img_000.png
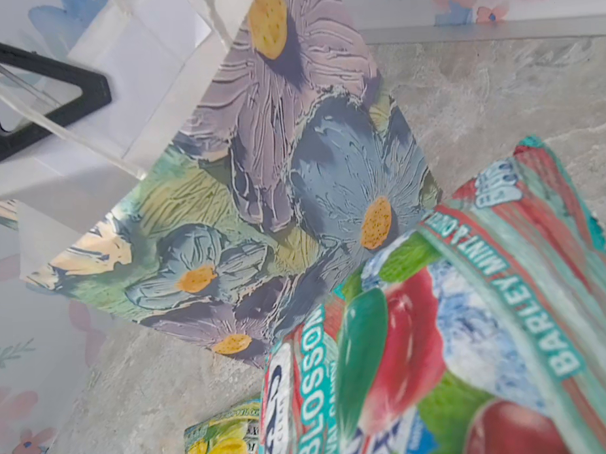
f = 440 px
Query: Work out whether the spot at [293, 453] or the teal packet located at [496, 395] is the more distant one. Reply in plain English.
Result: The spot at [293, 453] is further.
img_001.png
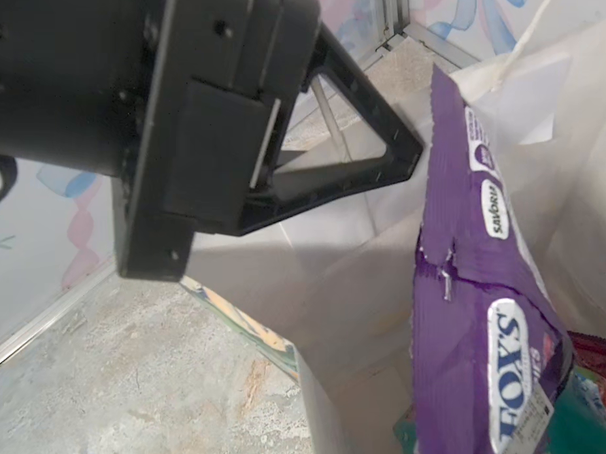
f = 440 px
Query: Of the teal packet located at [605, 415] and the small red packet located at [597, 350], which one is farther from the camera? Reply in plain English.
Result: Farther: the small red packet
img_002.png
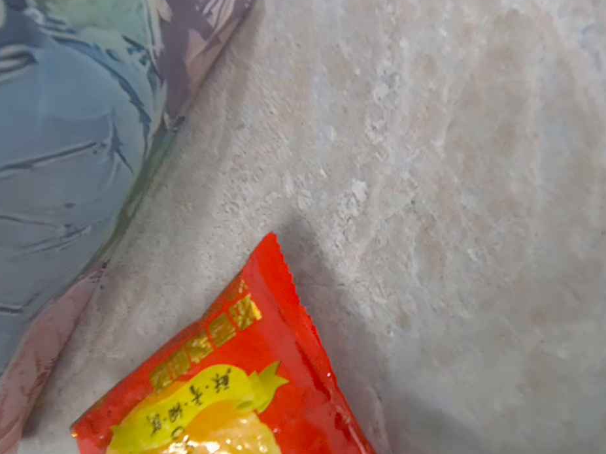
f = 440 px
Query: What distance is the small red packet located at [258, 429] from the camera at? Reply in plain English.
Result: 118 millimeters from the camera.
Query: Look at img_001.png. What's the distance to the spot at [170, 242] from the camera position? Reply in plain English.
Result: Maybe 108 millimeters.
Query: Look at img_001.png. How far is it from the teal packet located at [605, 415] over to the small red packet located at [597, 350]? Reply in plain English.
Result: The distance is about 98 millimeters.
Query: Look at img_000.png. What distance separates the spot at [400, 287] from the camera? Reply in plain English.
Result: The camera is 111 millimeters from the spot at [400, 287].
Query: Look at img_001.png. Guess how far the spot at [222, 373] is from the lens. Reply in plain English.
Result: 418 millimeters.
